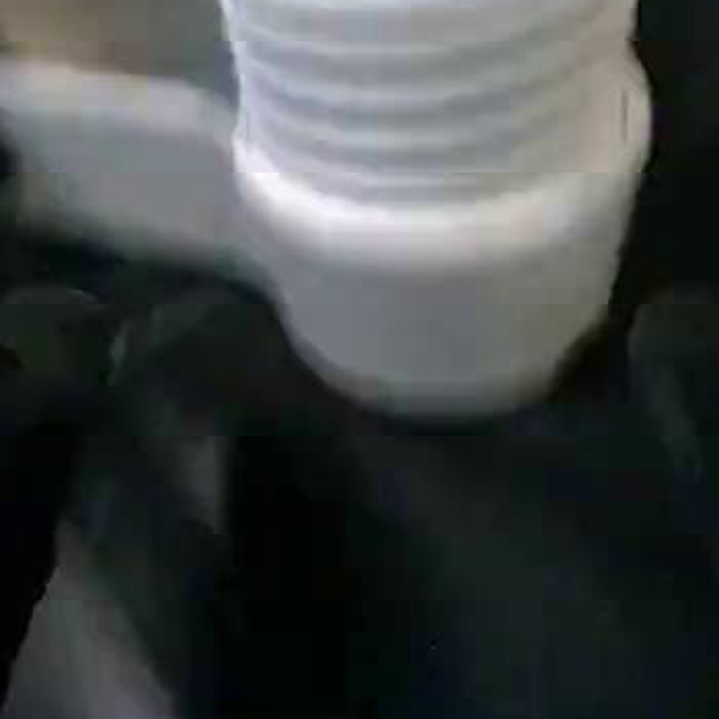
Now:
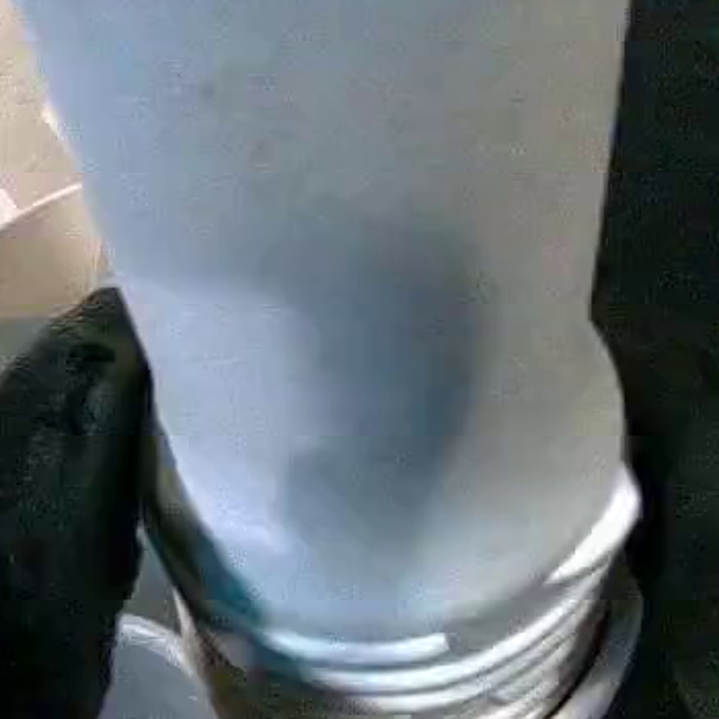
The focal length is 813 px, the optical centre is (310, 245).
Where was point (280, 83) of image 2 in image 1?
out of view
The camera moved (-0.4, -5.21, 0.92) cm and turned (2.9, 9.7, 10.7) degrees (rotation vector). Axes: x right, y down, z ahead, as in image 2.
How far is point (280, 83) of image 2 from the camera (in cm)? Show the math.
Match in image 1: out of view, so can't triangulate
Depth by eye ≈ 4.7 cm
